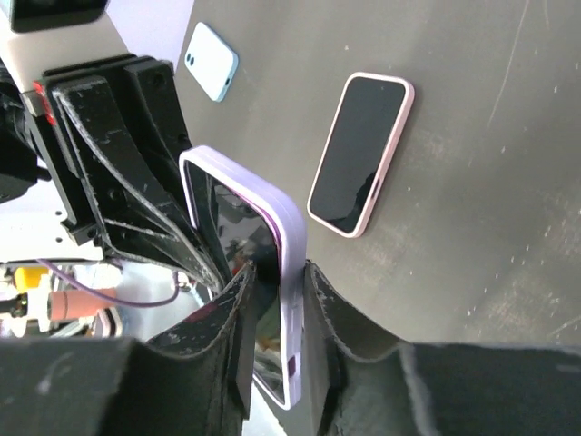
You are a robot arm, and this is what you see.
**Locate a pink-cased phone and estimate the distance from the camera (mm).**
(360, 154), 337 millimeters

